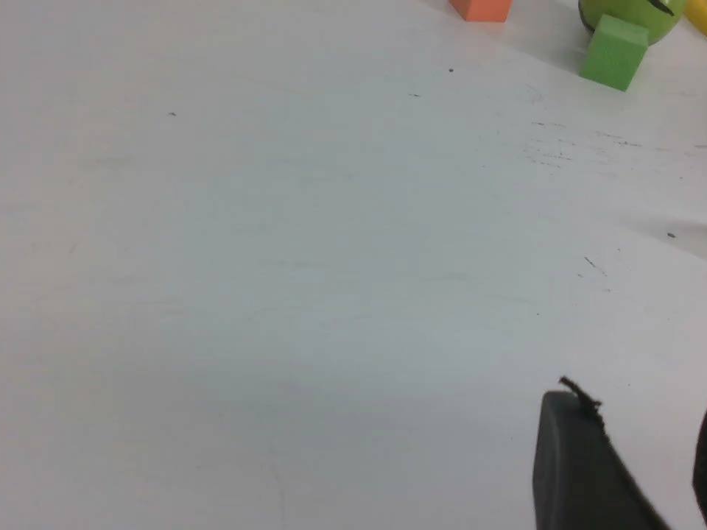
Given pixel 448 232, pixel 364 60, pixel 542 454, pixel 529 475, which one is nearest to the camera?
pixel 542 454

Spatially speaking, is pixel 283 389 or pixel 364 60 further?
pixel 364 60

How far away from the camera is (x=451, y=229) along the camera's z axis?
1.041 feet

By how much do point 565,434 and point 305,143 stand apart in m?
0.270

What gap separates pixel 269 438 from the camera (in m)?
0.224

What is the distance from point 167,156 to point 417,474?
0.189 m

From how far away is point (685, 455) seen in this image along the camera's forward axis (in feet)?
0.817

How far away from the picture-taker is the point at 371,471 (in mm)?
221

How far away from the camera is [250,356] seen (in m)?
0.246

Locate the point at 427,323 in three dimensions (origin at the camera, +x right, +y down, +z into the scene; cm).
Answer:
(3.1, 2.4, 27.3)

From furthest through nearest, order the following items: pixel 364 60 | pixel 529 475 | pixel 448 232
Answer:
pixel 364 60, pixel 448 232, pixel 529 475

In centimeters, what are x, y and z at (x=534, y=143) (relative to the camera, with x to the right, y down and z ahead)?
(10.5, -7.1, 38.4)

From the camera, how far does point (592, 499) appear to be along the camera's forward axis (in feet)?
0.257

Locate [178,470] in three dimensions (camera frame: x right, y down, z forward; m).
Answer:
(-0.054, 0.064, 0.211)

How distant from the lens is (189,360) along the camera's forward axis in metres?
0.240

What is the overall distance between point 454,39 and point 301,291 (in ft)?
0.874

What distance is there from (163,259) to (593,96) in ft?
1.013

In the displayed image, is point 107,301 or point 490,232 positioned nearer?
point 107,301

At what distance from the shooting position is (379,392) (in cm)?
24.5

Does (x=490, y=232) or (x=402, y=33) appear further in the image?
(x=402, y=33)

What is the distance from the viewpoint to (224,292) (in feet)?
0.872

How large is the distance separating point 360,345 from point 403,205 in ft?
0.298

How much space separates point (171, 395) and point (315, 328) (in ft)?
0.196
